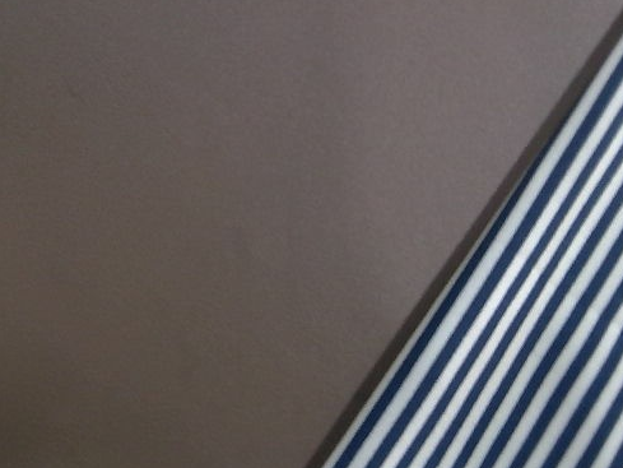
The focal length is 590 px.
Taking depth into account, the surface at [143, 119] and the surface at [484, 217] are 9.3 centimeters apart.
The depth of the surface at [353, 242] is 15.4 centimeters.
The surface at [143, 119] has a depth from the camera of 15.6 centimeters.
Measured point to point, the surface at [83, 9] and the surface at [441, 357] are 13.2 centimeters apart.
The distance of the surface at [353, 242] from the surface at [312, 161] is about 2.4 centimeters.
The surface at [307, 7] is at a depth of 16.0 centimeters.
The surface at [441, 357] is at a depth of 15.0 centimeters.
